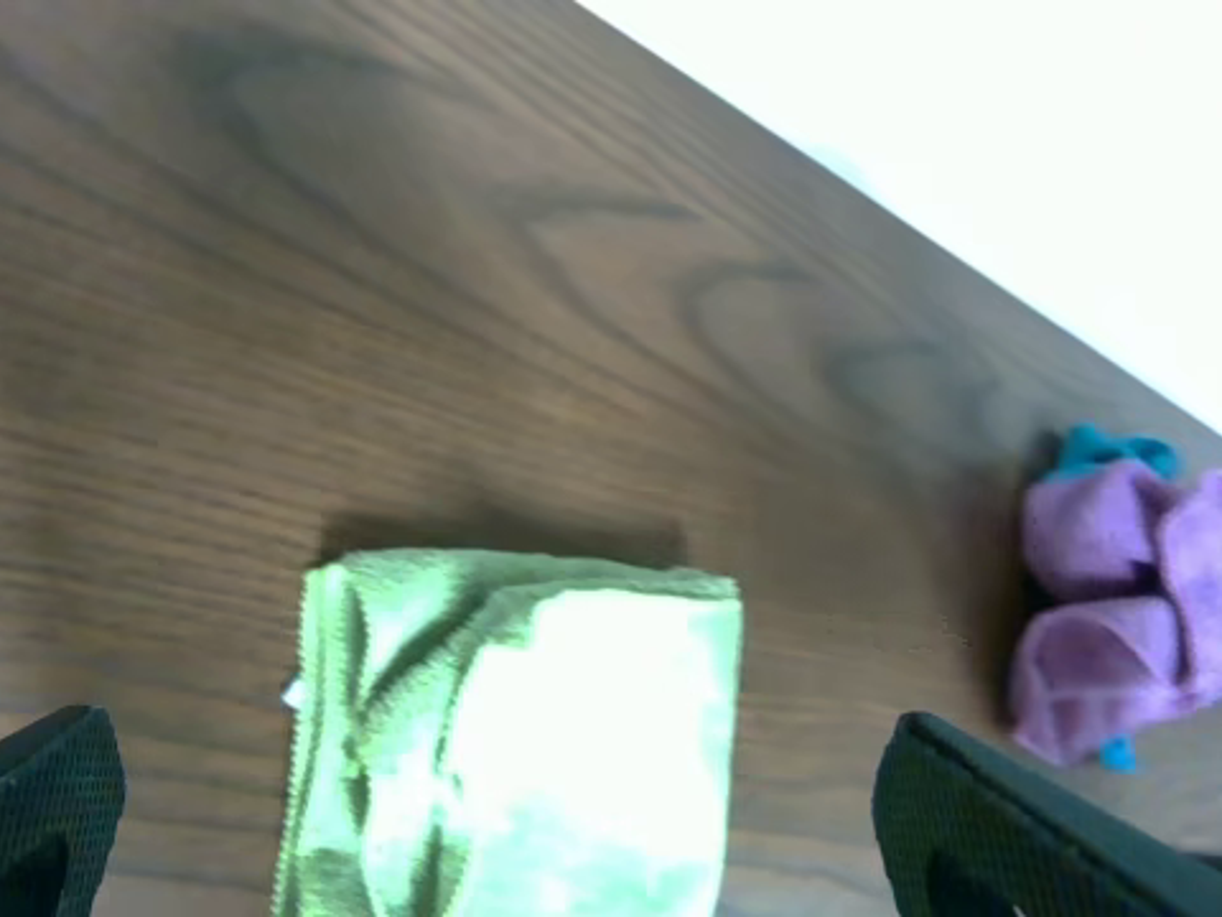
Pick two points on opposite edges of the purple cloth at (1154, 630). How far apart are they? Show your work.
Real span ≈ 14.6 cm
Opposite edges: (1154, 475), (1154, 722)
Span in pixels = 722 − 475 = 247 px
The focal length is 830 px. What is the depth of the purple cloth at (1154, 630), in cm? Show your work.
Distance = focal length × real span / span in pixels = 830 × 14.6 / 247 = 49.1 cm
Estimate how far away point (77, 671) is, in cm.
20.4
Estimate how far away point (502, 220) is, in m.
0.297
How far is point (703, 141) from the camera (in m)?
0.368
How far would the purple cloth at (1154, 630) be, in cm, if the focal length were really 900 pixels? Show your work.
Distance = focal length × real span / span in pixels = 900 × 14.6 / 247 = 53.2 cm
